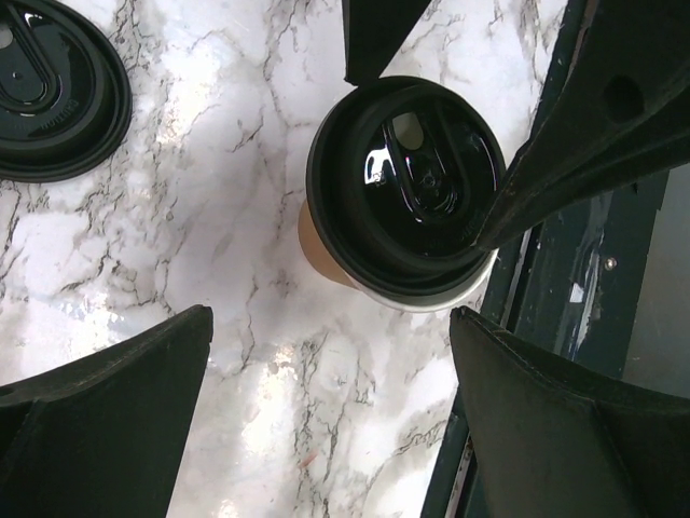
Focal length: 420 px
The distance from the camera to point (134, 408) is 0.096 m.
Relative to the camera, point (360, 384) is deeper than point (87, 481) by 0.189 m.
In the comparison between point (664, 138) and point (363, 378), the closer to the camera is point (664, 138).
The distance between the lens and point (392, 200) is 0.153 m.
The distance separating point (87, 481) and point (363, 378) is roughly 0.201 m.
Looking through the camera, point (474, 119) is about 0.164 m away.
